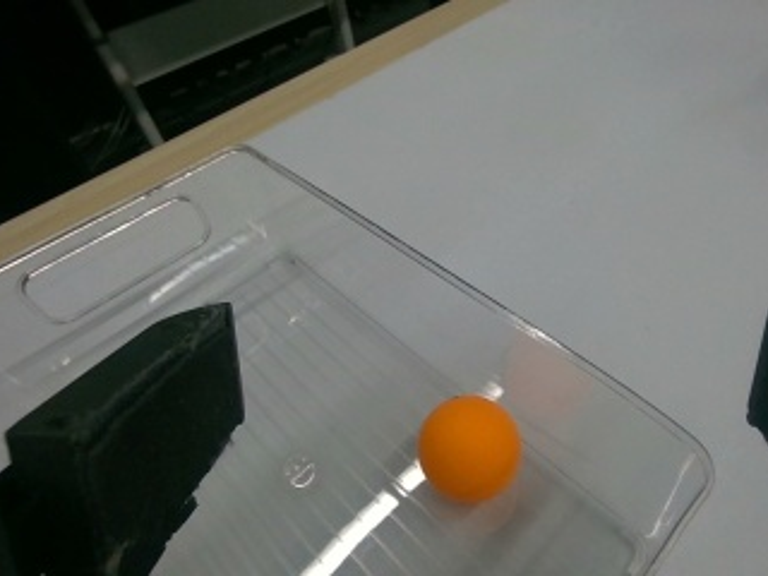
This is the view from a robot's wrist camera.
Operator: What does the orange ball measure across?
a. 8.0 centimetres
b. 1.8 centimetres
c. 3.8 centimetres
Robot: c. 3.8 centimetres
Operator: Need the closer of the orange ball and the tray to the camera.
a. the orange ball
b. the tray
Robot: a. the orange ball
